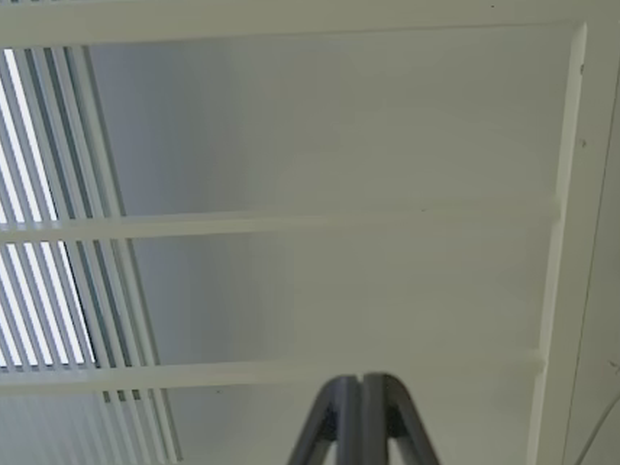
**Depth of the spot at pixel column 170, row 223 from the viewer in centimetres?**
Around 78.6 cm

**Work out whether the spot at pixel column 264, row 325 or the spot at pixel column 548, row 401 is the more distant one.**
The spot at pixel column 264, row 325

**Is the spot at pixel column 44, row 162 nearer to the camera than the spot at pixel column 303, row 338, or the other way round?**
The spot at pixel column 44, row 162

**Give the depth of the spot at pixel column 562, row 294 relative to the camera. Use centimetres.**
Around 79.6 cm

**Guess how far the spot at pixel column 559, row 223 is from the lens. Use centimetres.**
Around 78.0 cm

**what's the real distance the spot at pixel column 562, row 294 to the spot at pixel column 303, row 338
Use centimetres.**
Around 45.7 cm

